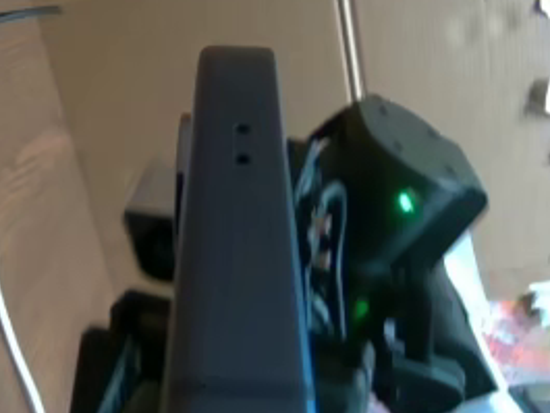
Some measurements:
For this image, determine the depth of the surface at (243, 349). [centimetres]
7.3 cm.
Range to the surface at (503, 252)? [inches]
44.4 in.
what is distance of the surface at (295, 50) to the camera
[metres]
0.979 m.
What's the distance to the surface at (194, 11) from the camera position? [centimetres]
94.6 cm.
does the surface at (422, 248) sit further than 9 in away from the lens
Yes.
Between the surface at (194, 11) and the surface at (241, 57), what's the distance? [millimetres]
877 mm.
